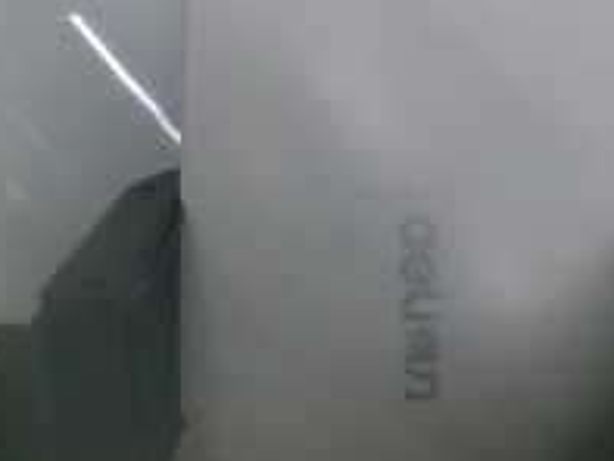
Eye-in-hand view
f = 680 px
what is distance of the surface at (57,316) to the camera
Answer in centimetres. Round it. 7 centimetres
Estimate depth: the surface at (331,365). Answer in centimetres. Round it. 8 centimetres
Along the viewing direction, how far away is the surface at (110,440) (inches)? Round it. 3 inches
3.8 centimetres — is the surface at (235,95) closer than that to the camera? no
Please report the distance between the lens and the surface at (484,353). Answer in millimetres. 83 millimetres
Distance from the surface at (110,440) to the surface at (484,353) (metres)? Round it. 0.04 metres
